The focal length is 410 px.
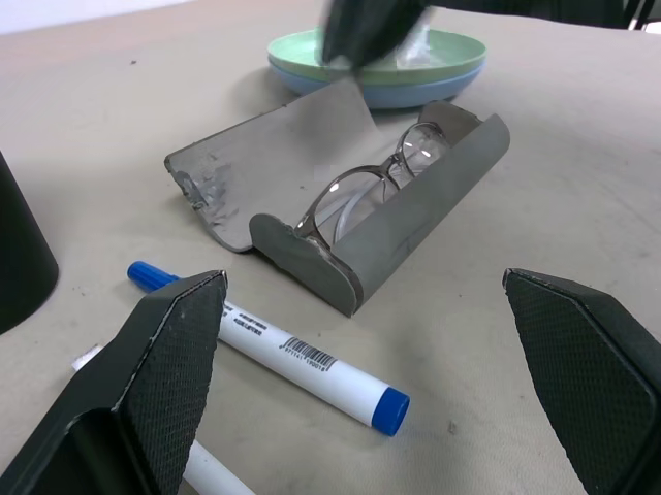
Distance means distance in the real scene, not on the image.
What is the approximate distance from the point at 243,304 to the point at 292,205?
0.070 metres

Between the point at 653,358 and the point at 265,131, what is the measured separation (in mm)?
194

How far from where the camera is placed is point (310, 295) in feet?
0.524

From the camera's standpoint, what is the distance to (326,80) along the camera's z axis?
0.281 meters

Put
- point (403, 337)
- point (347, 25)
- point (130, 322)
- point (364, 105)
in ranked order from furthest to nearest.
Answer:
point (364, 105)
point (347, 25)
point (403, 337)
point (130, 322)

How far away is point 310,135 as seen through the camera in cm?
23.0

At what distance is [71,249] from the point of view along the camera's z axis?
0.184m

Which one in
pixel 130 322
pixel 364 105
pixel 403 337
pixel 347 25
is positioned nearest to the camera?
pixel 130 322

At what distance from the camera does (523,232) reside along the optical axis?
0.188m

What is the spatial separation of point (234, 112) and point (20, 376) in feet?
0.739

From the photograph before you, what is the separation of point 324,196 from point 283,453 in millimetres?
122

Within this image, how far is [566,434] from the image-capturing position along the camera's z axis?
0.256 feet

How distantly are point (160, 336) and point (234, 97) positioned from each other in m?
0.298

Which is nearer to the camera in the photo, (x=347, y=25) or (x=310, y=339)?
(x=310, y=339)

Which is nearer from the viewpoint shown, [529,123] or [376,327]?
[376,327]

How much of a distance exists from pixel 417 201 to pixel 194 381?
12.5 centimetres

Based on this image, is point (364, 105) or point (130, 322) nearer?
point (130, 322)

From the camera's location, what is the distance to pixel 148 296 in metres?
0.080

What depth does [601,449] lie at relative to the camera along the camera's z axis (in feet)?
0.223

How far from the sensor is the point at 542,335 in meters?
0.086

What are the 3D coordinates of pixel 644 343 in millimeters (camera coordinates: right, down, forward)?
(51, 15, 64)

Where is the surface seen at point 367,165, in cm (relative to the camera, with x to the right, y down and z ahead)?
(2.0, -4.7, 22.3)

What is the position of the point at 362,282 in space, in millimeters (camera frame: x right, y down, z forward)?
(12, 11, 148)
